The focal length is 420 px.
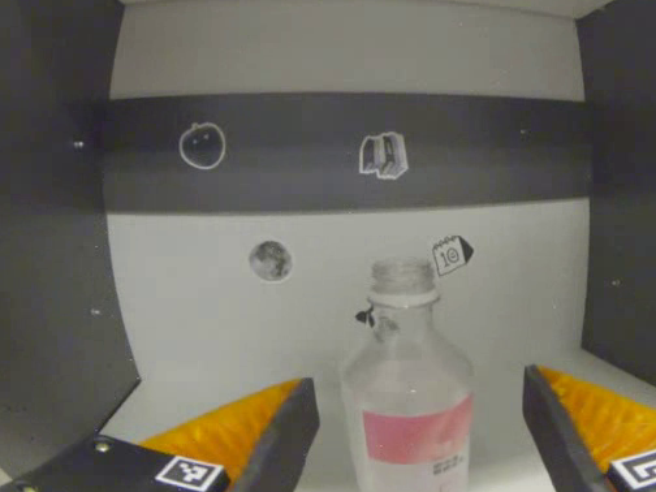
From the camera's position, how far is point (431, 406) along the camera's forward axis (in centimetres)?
16.6

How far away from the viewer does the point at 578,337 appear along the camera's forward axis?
0.417m

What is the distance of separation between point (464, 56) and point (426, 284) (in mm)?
299

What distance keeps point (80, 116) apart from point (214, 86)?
13.1 centimetres

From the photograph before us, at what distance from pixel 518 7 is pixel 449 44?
0.337 feet

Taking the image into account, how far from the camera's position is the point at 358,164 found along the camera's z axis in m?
0.366

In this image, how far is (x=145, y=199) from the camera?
0.367 meters

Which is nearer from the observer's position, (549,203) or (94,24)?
(94,24)

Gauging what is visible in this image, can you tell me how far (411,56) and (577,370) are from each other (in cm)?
41.5

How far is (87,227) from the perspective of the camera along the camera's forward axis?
0.336 metres

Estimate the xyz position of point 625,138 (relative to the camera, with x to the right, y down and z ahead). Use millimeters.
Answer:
(282, -106, 310)

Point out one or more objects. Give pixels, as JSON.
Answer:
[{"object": "open white-and-grey cabinet", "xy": [1, 214]}, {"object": "pink label band", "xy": [410, 423]}]

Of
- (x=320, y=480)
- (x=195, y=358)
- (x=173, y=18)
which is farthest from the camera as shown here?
(x=195, y=358)

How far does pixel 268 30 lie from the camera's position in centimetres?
33.9

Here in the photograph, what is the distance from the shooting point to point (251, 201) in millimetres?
371

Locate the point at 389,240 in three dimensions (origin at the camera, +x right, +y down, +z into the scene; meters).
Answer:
(0.056, -0.006, 0.380)

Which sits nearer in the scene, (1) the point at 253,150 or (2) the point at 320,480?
(2) the point at 320,480

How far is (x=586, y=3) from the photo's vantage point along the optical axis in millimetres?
296
